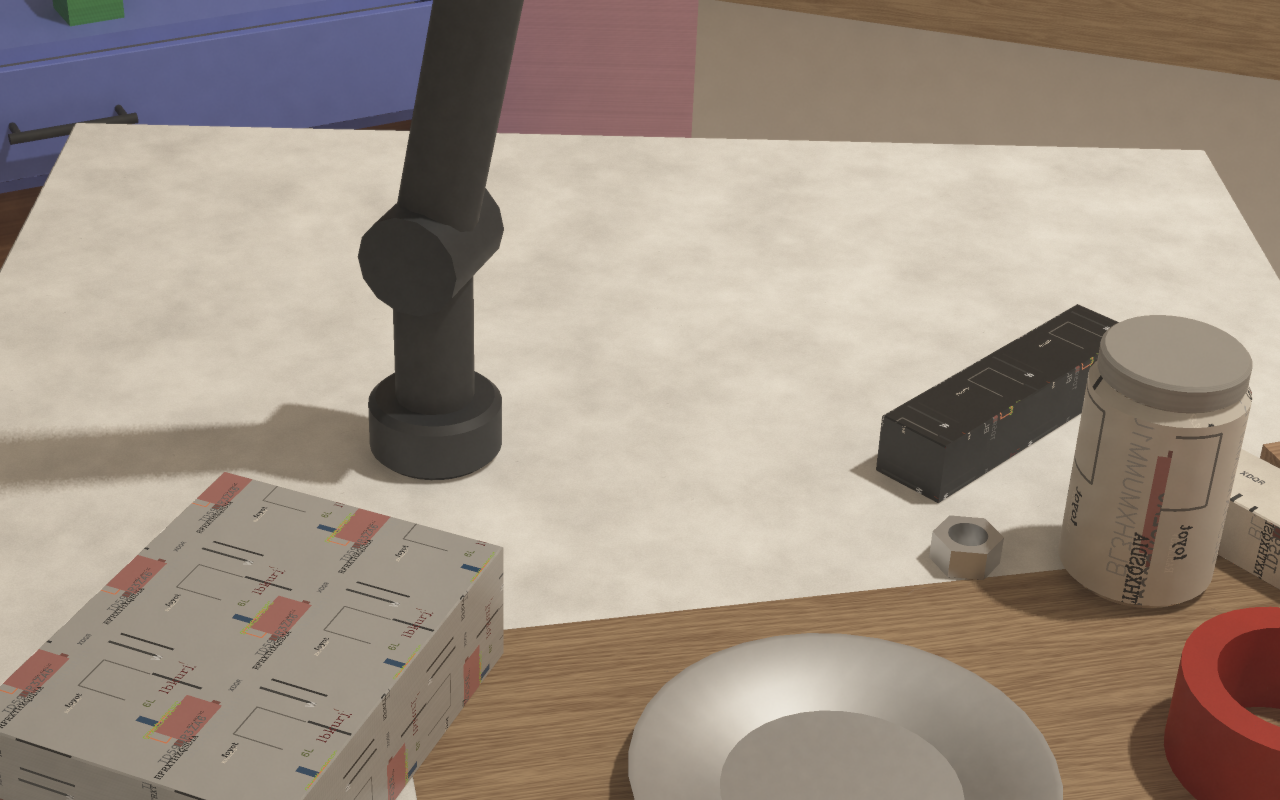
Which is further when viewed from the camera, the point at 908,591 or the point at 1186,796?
the point at 908,591

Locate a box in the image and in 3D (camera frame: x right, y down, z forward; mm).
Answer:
(992, 407), at (195, 4, 1148)

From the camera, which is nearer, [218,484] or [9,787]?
[9,787]

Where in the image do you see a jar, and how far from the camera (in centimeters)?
(1155, 460), 100.6 centimeters

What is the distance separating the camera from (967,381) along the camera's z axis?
117.1 cm

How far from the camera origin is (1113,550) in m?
1.04

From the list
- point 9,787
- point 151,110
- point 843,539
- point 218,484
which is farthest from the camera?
point 151,110

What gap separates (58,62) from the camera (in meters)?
2.04

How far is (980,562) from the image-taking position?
3.504 ft

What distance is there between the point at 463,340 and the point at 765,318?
0.26 meters

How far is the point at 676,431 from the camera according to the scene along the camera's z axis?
1186 millimetres

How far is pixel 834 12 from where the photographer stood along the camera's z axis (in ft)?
13.23

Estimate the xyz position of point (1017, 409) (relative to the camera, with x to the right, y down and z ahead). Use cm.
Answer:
(21.0, 0.5, 115.5)

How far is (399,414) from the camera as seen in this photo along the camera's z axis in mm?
1126

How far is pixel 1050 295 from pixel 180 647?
0.66 m

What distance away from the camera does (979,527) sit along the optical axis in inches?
42.76

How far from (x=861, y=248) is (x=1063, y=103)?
245.3 centimetres

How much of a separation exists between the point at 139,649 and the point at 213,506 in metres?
0.11

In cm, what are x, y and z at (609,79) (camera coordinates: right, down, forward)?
(-3.6, -38.0, 246.5)
